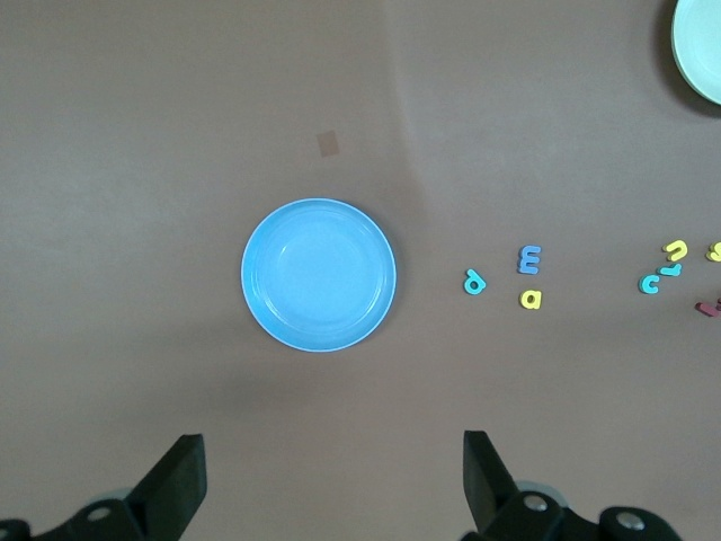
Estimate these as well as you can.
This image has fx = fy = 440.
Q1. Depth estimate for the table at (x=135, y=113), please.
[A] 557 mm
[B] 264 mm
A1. [A]

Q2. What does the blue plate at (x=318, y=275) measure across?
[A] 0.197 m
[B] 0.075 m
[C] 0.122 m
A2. [A]

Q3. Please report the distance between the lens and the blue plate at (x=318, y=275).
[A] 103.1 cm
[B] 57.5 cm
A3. [B]

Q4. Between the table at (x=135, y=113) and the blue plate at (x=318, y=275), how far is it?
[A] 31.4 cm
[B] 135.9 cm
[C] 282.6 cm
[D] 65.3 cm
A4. [A]

